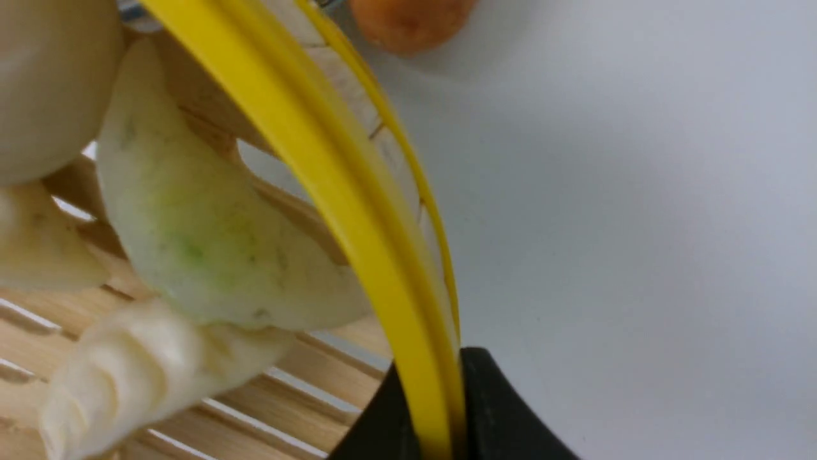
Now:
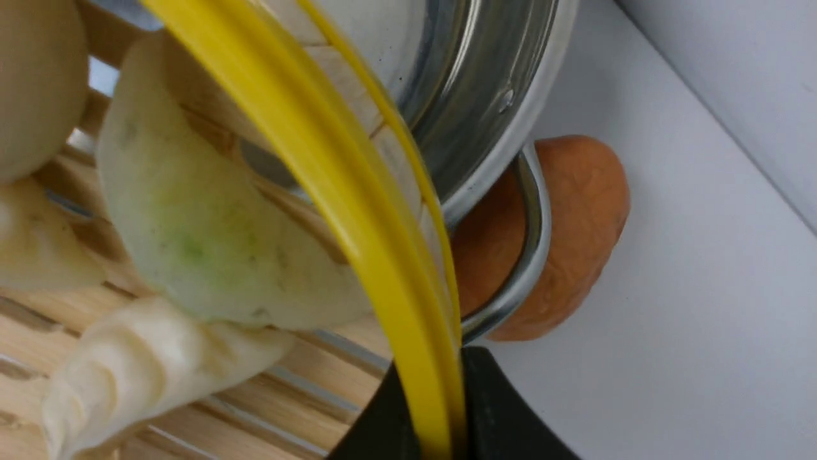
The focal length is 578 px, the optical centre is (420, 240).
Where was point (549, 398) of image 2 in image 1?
[499, 144]
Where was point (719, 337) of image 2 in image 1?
[666, 59]
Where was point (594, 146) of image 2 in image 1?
out of view
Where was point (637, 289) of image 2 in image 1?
[572, 22]
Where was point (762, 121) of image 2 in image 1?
out of view
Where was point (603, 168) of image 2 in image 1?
out of view
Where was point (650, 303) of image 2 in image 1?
[588, 34]
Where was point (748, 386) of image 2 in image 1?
[704, 105]
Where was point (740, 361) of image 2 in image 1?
[692, 81]
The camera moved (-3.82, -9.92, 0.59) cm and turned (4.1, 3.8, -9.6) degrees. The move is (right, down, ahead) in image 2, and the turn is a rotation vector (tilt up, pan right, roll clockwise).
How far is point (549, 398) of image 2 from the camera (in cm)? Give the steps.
Same point in image 1: (499, 144)
Lens distortion: small
Corrected for the turn = (499, 144) rotated by (-4.1, -3.8, 9.6) degrees = (471, 198)
Disparity in y = 198 - 398 = -200 px
Pixels from centre = 198 - 240 = -42 px
Depth = (focal length · move down - pixels from centre · move ahead) / disparity = (578 · (-9.92) - (-42) · 0.59) / (-200) = (-5733.76 - (-24.78)) / (-200) = -5708.98 / (-200) = 28.5 cm
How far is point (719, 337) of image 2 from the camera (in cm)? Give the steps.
Same point in image 1: (666, 59)
Lens distortion: small
Corrected for the turn = (666, 59) rotated by (-4.1, -3.8, 9.6) degrees = (640, 146)
Disparity in y = 146 - 337 = -191 px
Pixels from centre = 146 - 240 = -94 px
Depth = (focal length · move down - pixels from centre · move ahead) / disparity = (578 · (-9.92) - (-94) · 0.59) / (-191) = (-5733.76 - (-55.46)) / (-191) = -5678.3 / (-191) = 29.7 cm
